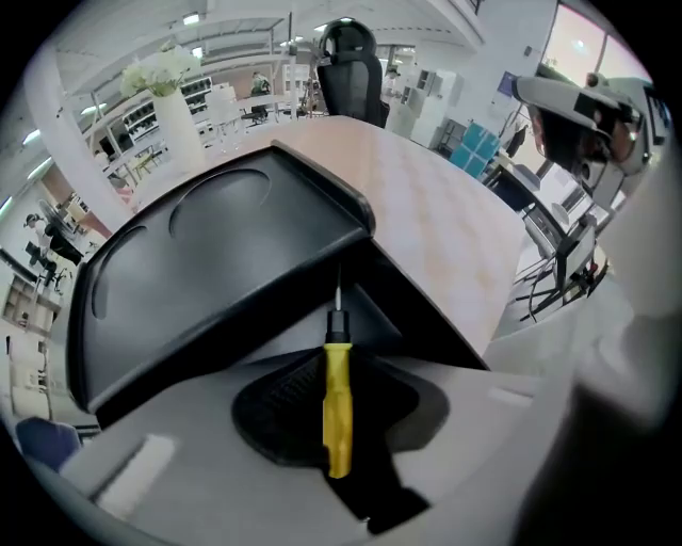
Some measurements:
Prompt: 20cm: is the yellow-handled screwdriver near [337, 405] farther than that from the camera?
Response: no

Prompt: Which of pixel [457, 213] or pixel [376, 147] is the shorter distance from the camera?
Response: pixel [457, 213]

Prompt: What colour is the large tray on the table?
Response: The large tray is black.

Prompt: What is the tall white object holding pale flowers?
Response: A vase

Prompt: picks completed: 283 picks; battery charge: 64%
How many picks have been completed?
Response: 283 picks have been completed.

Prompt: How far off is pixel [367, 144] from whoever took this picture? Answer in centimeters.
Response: around 31.0cm

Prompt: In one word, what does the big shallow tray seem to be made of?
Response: Plastic

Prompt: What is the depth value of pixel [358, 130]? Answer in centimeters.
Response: around 36.7cm

